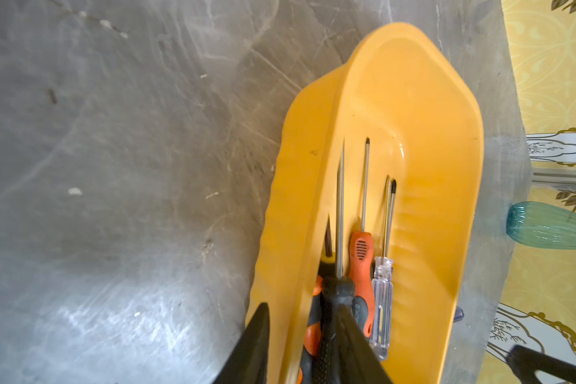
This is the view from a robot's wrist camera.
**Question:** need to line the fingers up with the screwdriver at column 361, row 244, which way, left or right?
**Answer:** right

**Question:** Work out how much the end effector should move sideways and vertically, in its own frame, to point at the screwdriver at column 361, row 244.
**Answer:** right: 5.1 cm, down: 3.4 cm

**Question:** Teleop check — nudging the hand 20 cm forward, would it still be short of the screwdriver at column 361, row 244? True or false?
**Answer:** false

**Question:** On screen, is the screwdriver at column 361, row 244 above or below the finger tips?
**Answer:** above

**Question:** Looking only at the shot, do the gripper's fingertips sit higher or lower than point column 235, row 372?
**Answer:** higher

